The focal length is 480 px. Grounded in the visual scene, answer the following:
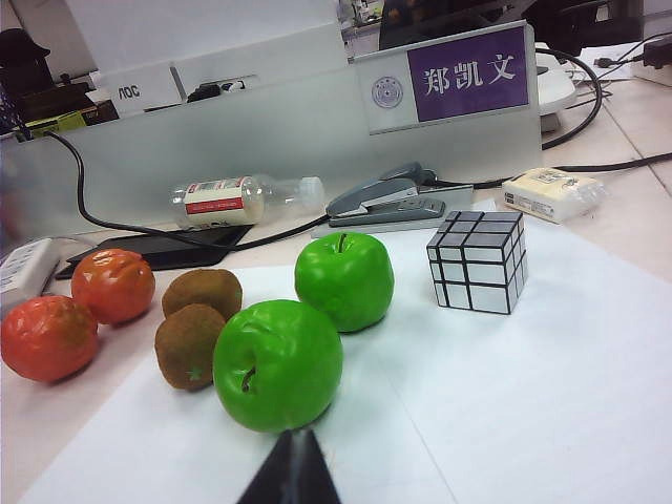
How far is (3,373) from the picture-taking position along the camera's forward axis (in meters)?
0.469

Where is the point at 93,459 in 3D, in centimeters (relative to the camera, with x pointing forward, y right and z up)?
(33.2, -17.2, -14.5)

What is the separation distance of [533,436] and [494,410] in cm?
2.7

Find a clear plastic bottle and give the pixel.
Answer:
(244, 198)

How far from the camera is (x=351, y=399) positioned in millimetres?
318

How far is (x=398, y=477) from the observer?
25.9 cm

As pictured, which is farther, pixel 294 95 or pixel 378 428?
pixel 294 95

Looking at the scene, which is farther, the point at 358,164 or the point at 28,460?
the point at 358,164

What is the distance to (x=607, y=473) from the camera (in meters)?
0.232

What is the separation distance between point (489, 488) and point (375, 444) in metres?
0.068

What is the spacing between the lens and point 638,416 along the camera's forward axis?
25.3 cm

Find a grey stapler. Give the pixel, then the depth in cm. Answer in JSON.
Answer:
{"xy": [394, 203], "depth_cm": 54.2}

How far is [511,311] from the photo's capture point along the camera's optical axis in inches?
13.84

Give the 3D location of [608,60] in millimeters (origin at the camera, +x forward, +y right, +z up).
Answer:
(890, 495, 353)

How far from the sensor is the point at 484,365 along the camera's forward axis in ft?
1.029

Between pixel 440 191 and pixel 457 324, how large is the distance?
245 mm

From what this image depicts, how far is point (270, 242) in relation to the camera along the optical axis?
58.1 cm

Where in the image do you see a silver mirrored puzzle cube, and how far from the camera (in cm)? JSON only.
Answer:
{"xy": [478, 264], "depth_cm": 34.2}

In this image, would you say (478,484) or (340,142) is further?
(340,142)

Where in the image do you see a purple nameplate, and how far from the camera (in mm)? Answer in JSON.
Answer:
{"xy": [469, 74], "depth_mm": 513}

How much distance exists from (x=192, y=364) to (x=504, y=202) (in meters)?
0.354
